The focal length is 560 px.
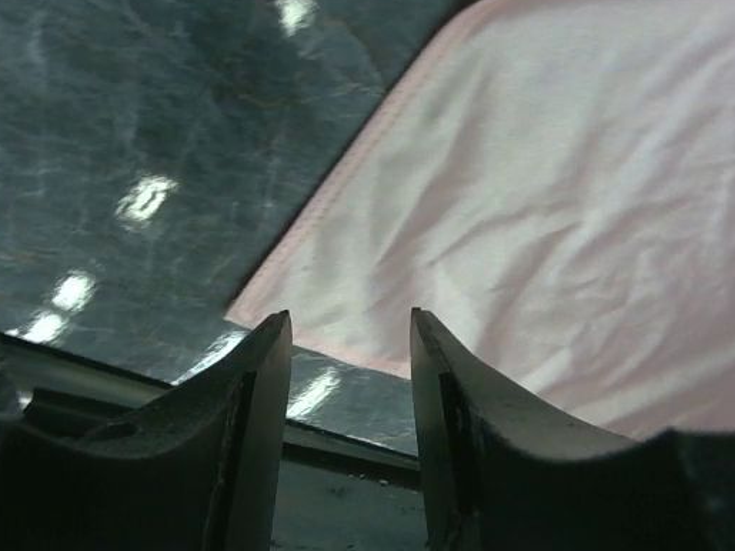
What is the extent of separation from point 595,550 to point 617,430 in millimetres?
353

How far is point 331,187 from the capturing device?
16.7 centimetres

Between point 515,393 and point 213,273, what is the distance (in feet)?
0.356

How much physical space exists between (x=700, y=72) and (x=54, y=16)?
0.192 m

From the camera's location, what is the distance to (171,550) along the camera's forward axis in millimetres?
63

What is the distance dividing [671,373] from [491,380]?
281mm

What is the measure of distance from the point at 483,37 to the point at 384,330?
0.113 metres

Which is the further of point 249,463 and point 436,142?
point 436,142

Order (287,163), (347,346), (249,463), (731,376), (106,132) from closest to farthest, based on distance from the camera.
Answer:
(249,463)
(106,132)
(287,163)
(347,346)
(731,376)

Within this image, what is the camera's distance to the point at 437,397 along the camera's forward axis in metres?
0.104

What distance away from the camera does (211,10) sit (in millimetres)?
124

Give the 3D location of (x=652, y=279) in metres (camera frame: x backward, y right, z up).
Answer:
(-0.258, 0.131, -0.002)

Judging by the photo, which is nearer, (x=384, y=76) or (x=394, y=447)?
(x=384, y=76)

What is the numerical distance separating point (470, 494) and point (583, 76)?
141 millimetres

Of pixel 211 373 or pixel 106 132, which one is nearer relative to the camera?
pixel 211 373

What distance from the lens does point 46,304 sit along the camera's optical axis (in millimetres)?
161

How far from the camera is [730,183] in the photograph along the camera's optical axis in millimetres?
231

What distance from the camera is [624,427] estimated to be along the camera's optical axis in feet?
1.182

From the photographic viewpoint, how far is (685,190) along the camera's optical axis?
8.83 inches

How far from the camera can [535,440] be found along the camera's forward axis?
7.3cm

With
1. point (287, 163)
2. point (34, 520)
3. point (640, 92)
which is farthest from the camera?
point (640, 92)

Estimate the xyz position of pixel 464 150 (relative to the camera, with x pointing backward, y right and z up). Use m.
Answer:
(-0.174, 0.030, 0.039)

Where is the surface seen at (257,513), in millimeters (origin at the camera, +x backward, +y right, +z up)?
(-105, -20, -44)
